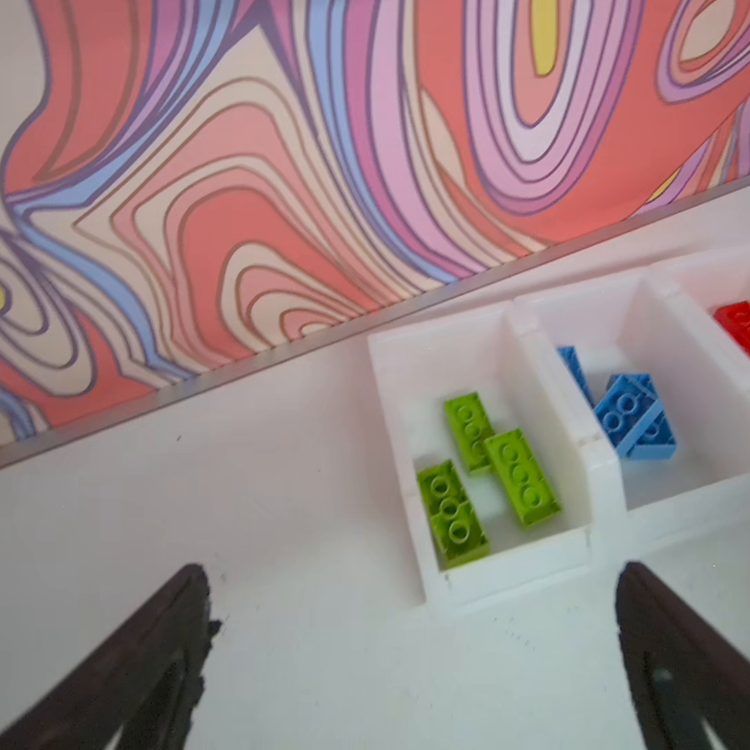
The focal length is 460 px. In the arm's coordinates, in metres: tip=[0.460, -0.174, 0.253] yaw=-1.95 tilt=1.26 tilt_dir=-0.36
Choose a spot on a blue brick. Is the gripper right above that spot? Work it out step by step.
Blue brick: pixel (631, 404)
Where the gripper would land: (430, 744)
Error right in the image ≈ 0.157 m
Error up in the image ≈ 0.178 m
Image right, in the arm's axes = (cos(yaw), sin(yaw)) = (cos(-1.95), sin(-1.95)) = (-0.370, -0.929)
Image up, in the arm's axes = (-sin(yaw), cos(yaw)) = (0.929, -0.370)
Move = error right × image right + error up × image up = 0.157 × (-0.370, -0.929) + 0.178 × (0.929, -0.370) = (0.107, -0.212) m
Goal = tip + move = (0.460, -0.174) + (0.107, -0.212) = (0.567, -0.386) m
Distance to move = √(0.107² + (-0.212)²) = 0.237 m
Lined up (within 0.02 m)? 0.237 ≥ 0.02, so no
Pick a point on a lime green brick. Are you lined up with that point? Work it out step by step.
Lime green brick: pixel (457, 528)
Where the gripper would land: (430, 744)
Error right in the image ≈ 0.022 m
Error up in the image ≈ 0.106 m
Image right, in the arm's axes = (cos(yaw), sin(yaw)) = (cos(-1.95), sin(-1.95)) = (-0.370, -0.929)
Image up, in the arm's axes = (-sin(yaw), cos(yaw)) = (0.929, -0.370)
Move = error right × image right + error up × image up = 0.022 × (-0.370, -0.929) + 0.106 × (0.929, -0.370) = (0.090, -0.060) m
Goal = tip + move = (0.460, -0.174) + (0.090, -0.060) = (0.550, -0.234) m
Distance to move = √(0.090² + (-0.060)²) = 0.108 m
Lined up (within 0.02 m)? 0.108 ≥ 0.02, so no
